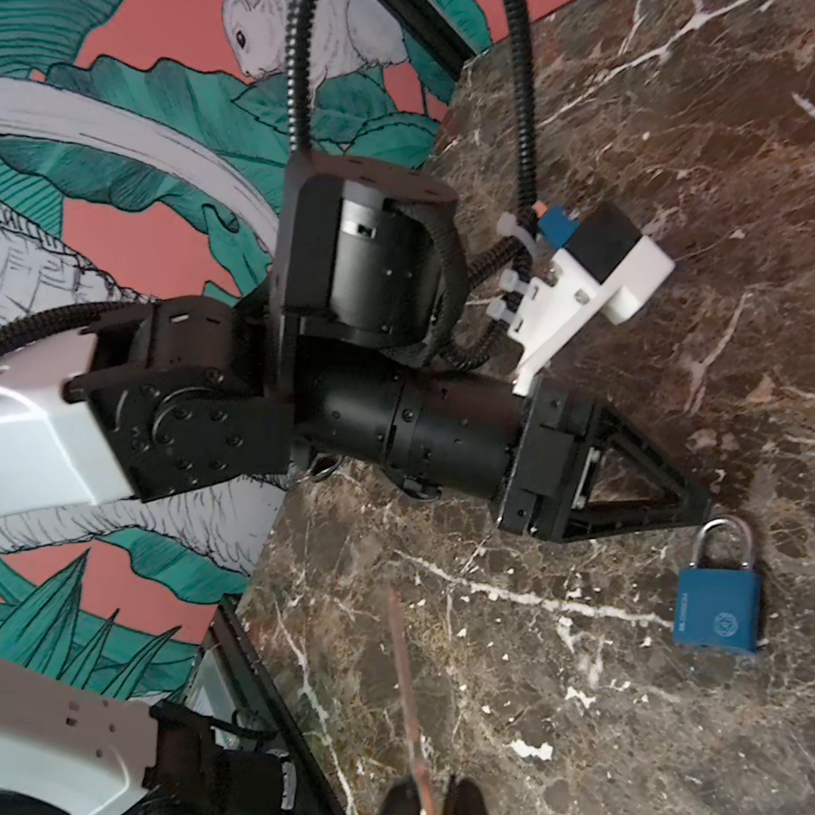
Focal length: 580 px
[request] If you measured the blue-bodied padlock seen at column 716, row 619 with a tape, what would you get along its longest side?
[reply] 6.5 centimetres
